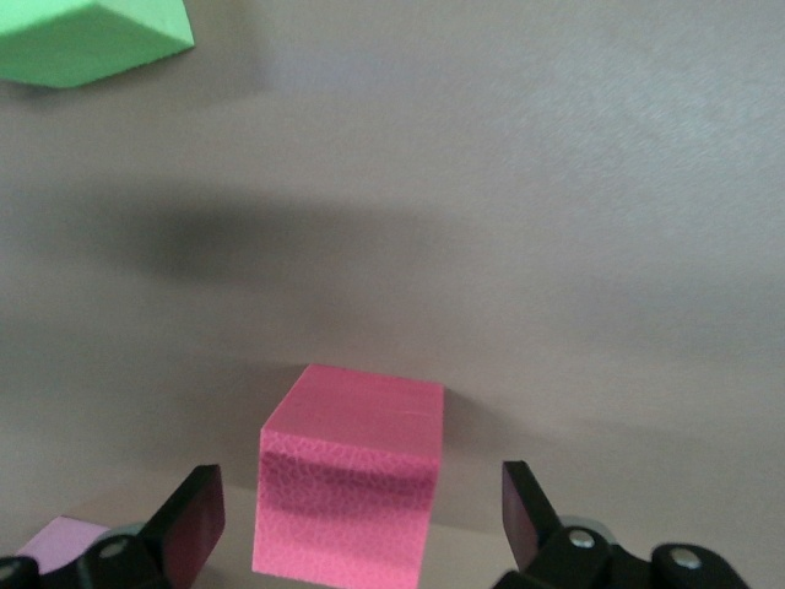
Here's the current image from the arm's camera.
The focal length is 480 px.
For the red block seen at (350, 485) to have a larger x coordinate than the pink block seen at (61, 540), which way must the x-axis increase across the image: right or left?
right
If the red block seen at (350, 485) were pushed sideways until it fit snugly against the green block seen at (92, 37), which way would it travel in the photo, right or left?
left
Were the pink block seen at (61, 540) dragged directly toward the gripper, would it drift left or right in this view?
right
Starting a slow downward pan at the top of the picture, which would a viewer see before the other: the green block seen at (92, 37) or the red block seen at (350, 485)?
the green block
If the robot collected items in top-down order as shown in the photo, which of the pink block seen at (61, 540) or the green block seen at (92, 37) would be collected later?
the pink block
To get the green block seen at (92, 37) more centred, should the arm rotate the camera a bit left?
yes
